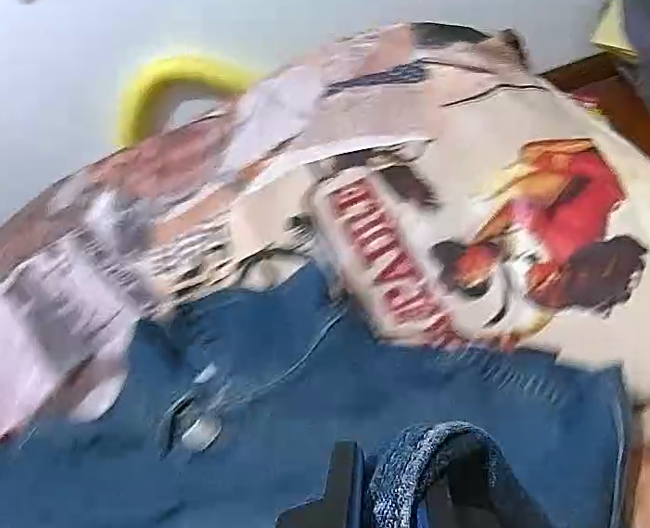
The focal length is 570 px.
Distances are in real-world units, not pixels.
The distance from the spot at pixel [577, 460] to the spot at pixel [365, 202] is twenty-nine centimetres.
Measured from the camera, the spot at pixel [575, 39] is one hundred thirty-three centimetres away.
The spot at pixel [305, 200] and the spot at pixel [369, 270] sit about nine centimetres from each other.
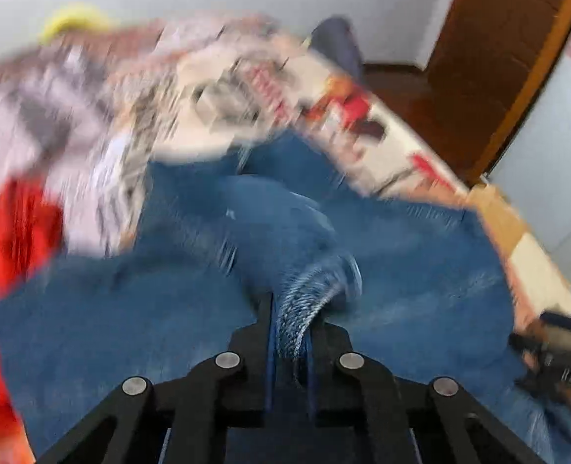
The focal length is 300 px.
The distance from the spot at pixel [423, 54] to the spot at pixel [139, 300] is two hundred thirty-three centimetres.
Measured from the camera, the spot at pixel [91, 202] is twenty-eight centimetres away.
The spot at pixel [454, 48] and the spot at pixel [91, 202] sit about two hundred sixteen centimetres from each other.
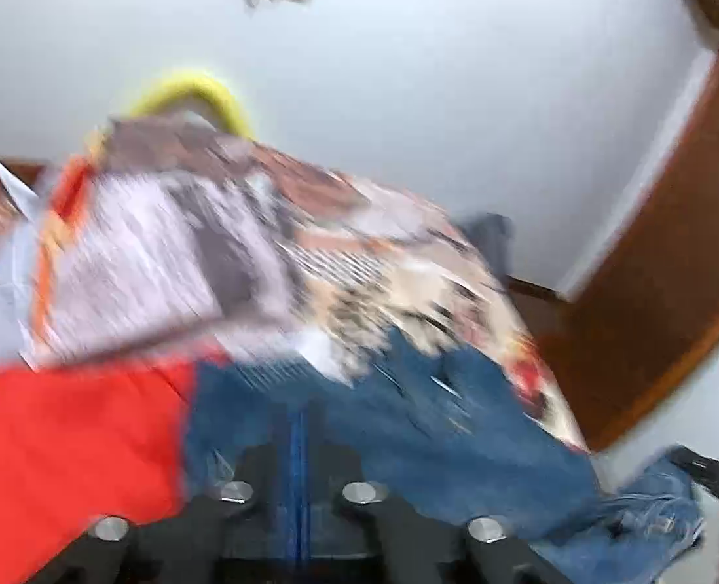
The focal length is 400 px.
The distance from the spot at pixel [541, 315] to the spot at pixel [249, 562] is two hundred twenty-eight centimetres.
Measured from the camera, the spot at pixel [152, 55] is ninety-six centimetres away.
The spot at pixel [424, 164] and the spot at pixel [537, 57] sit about sixty-seven centimetres from each other.
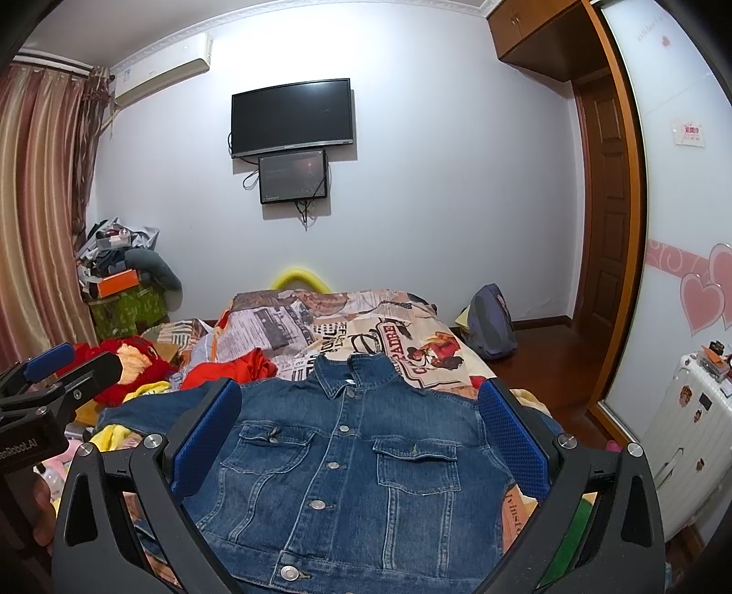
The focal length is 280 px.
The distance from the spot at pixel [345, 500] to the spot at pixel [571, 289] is two hundred forty-five centimetres.
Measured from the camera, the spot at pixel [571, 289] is one hundred eighty-seven centimetres away.
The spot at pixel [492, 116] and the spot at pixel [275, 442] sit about two hundred nine centimetres from each other.
